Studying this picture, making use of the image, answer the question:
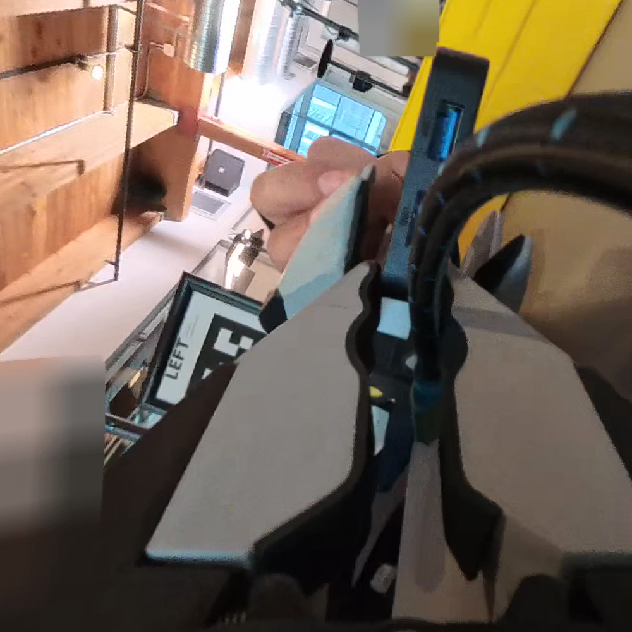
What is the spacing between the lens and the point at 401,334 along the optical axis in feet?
0.649

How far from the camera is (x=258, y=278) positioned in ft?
11.550

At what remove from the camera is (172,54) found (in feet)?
17.424

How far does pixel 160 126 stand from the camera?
5.293 m

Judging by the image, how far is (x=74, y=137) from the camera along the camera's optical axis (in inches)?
181.17

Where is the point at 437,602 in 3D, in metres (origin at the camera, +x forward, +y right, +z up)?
(0.240, 0.062, -0.140)

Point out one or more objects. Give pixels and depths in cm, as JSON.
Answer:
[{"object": "switch", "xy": [447, 127], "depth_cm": 12.0}, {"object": "yellow board", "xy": [522, 23], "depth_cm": 31.0}]

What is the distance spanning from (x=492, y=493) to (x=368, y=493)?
0.021 meters

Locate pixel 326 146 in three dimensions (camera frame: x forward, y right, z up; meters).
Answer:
(0.217, 0.008, 0.071)

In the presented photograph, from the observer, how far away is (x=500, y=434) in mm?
76

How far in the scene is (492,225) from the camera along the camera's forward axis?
0.185 m

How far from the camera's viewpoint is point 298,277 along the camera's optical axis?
165mm
